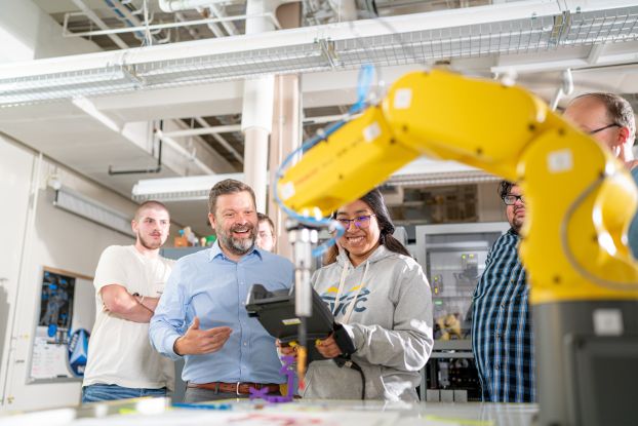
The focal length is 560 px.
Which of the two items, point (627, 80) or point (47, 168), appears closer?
point (627, 80)

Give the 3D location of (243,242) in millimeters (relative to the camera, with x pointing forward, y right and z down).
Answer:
(2309, -309, 122)

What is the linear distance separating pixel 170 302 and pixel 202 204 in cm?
486

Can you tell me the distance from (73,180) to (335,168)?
5.79 m

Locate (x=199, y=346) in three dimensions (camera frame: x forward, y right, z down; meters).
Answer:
(1.85, -0.39, 0.44)

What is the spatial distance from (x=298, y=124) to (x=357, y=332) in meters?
2.98

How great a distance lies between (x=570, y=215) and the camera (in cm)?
85

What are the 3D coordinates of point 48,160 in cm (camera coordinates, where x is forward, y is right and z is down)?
(582, -279, -54)

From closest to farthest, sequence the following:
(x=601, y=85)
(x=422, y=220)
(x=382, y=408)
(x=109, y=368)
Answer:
(x=601, y=85)
(x=382, y=408)
(x=109, y=368)
(x=422, y=220)

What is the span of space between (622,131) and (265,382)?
4.64 ft

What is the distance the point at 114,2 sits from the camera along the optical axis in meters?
4.33

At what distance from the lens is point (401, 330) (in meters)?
1.77

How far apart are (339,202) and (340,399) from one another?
70 cm

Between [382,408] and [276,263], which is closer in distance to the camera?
[382,408]

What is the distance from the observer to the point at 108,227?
22.4ft

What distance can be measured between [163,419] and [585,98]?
1.44m

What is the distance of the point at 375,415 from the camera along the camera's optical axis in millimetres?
1098

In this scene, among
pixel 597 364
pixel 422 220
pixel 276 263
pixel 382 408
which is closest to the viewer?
pixel 597 364

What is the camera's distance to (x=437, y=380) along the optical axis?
4.26 metres

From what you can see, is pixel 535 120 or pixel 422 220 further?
pixel 422 220

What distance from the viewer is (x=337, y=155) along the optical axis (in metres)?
1.13

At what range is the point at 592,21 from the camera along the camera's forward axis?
2670 millimetres

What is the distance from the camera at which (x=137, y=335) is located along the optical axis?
9.81 feet
